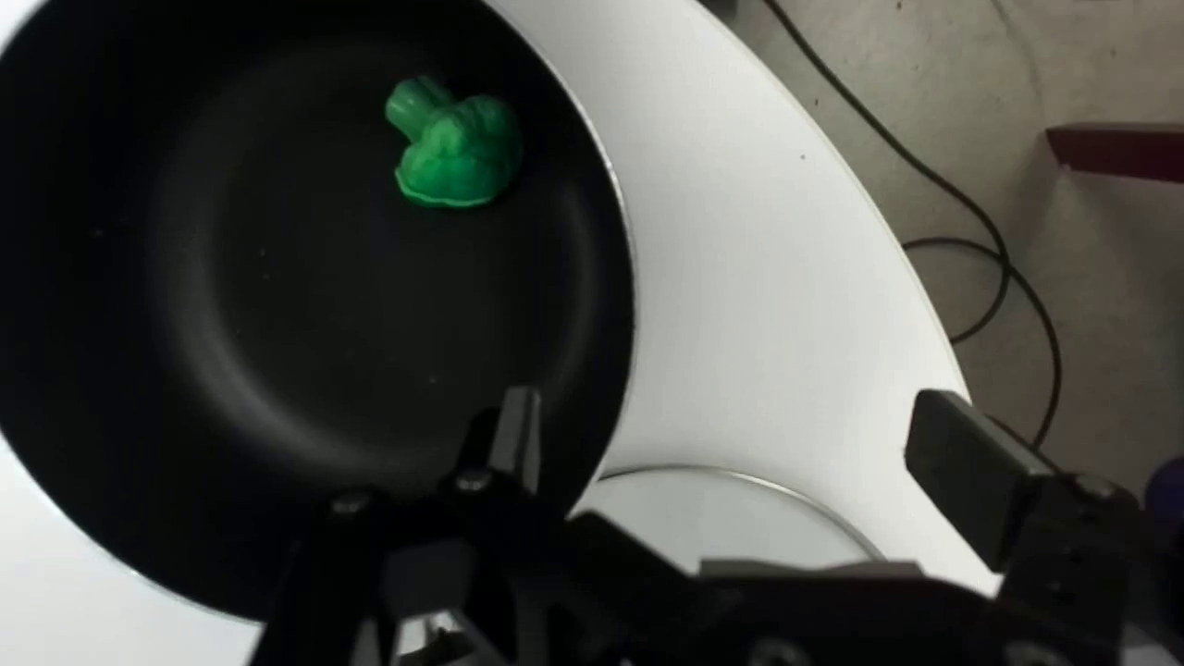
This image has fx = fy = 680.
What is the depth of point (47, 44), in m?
0.238
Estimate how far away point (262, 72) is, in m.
0.300
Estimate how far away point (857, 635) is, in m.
0.086
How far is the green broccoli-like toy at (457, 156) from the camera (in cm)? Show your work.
Real span ≈ 4.9 cm
Edge pixels: (447, 90), (466, 208)
Apparent span = √((466 − 447)² + (208 − 90)²) = 120 px
Depth = focal length × real span / apparent span = 680 × 4.9 / 120 = 27.8 cm
